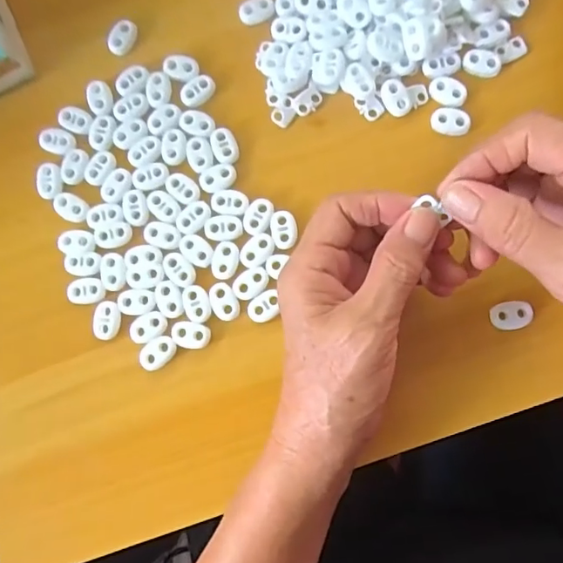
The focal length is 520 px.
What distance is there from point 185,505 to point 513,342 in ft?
0.69

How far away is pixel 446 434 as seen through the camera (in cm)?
29.5

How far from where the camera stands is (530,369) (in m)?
0.29

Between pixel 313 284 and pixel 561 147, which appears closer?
pixel 561 147

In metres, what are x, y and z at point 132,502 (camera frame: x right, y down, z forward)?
(-0.087, 0.129, 0.304)

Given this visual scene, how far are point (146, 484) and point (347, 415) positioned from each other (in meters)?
0.14

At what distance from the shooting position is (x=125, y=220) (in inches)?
12.33

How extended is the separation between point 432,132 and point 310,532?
23.4 centimetres

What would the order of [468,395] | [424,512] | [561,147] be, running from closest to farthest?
[561,147] → [468,395] → [424,512]

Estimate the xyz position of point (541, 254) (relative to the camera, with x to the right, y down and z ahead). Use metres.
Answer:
(0.106, -0.011, 0.212)

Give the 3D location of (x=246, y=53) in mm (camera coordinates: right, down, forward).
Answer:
(-22, -141, 322)

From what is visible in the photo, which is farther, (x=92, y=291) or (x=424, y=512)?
(x=424, y=512)

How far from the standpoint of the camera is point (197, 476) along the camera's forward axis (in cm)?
30.3

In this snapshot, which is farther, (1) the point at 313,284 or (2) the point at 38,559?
(2) the point at 38,559

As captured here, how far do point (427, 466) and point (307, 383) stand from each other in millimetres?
259

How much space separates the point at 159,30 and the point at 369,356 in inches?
9.90

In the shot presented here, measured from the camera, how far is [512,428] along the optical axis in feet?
1.42

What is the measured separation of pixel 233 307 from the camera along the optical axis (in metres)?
0.30

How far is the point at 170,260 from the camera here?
0.31 metres

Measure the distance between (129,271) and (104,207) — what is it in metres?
0.04

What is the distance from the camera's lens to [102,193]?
316 millimetres

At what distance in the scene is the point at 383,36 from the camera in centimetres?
30.0

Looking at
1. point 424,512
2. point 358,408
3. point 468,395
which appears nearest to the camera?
point 358,408
